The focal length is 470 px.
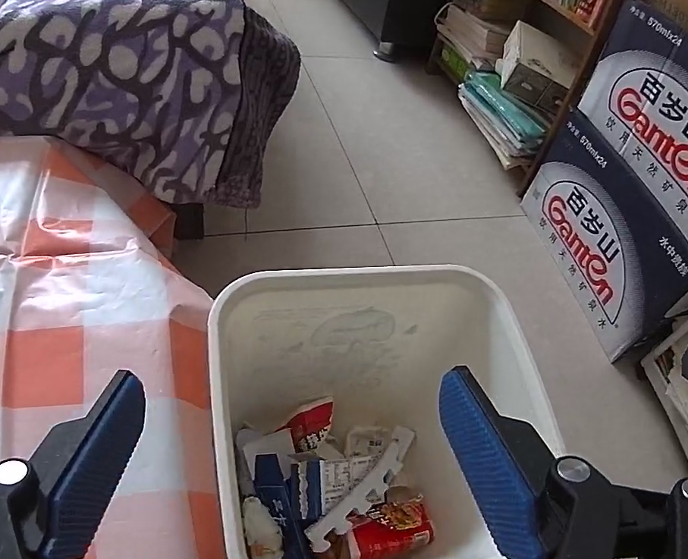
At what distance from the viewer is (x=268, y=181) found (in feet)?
2.510

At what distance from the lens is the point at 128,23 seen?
1.242ft

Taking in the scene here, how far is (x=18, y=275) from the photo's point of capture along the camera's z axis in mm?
273

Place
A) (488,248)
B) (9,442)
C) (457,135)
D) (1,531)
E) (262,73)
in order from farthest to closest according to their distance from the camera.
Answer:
(457,135), (488,248), (262,73), (9,442), (1,531)

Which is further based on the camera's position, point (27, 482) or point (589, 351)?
point (589, 351)

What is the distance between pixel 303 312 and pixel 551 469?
0.934 feet

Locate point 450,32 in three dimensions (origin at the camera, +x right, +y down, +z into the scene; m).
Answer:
(0.266, -0.578, 0.982)

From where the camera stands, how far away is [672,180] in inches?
21.25

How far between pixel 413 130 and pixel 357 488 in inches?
29.69

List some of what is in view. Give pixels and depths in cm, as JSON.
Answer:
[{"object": "white square plastic bin", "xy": [522, 354], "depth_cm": 32.4}, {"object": "crumpled white wrapper", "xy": [262, 529], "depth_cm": 38.7}]

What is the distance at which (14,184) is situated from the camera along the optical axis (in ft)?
1.069

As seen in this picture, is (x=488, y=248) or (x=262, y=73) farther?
(x=488, y=248)

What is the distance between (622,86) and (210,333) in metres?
0.687

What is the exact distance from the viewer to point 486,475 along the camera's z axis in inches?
3.42

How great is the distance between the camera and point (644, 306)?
60.3cm

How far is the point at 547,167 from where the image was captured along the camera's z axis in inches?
30.58

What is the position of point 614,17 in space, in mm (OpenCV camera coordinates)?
(446, -403, 567)

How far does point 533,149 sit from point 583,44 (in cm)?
29.1
